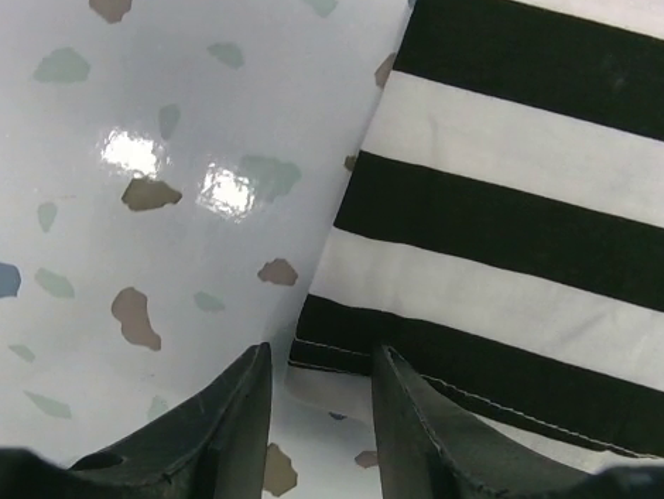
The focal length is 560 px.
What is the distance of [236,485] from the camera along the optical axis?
88 millimetres

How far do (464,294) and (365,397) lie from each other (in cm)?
4.1

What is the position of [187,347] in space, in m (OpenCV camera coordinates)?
(-0.041, 0.028, 0.155)

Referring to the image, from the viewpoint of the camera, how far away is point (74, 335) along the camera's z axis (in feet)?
0.512

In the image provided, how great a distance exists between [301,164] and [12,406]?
0.117 meters

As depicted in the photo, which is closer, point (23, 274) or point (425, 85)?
point (425, 85)

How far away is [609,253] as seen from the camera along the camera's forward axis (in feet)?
0.452

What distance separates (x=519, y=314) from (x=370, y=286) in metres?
0.039

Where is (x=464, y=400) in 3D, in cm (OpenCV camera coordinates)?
(3.6, 4.2, 15.1)

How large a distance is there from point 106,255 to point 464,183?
94 mm

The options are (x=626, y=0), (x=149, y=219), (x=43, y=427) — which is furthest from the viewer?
(x=43, y=427)

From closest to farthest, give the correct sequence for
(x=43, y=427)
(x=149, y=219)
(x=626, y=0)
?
(x=626, y=0)
(x=149, y=219)
(x=43, y=427)

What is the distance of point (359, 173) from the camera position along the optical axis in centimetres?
13.7

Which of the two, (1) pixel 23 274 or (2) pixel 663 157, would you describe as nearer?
(2) pixel 663 157

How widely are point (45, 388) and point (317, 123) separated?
11.3cm

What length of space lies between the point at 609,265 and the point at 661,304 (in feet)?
0.059

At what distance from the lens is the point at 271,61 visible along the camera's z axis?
0.131 meters

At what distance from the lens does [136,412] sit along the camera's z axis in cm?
16.3

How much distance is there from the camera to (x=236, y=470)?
88 mm

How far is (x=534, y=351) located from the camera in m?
0.147

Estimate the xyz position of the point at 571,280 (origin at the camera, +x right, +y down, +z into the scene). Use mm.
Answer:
(60, 8, 140)

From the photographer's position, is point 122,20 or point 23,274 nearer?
point 122,20

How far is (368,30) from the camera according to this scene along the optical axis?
0.127 metres
